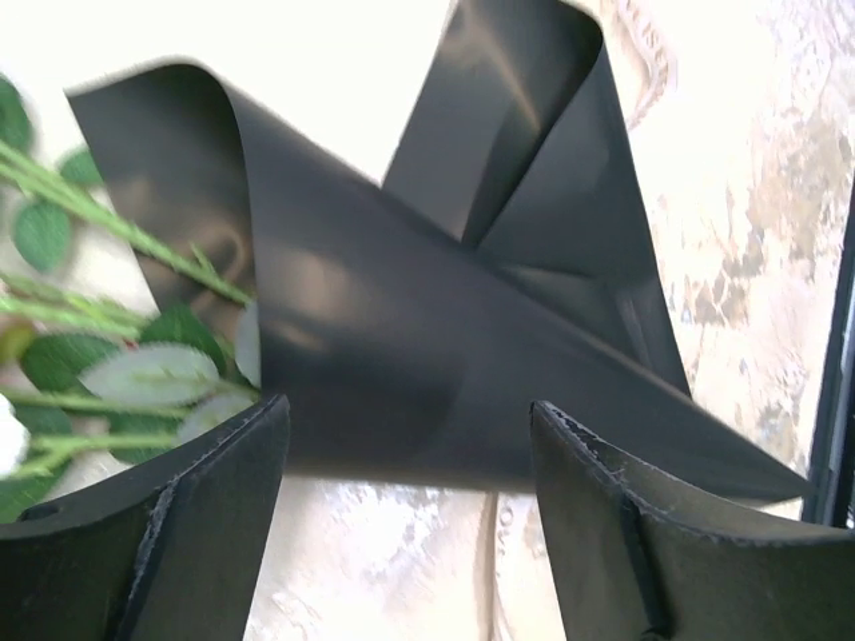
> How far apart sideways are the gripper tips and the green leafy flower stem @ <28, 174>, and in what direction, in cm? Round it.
left: 15 cm
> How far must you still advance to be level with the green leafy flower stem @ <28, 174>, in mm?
92 mm
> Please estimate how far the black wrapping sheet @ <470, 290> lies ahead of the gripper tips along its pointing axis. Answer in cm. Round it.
6 cm
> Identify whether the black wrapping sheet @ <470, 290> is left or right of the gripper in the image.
right
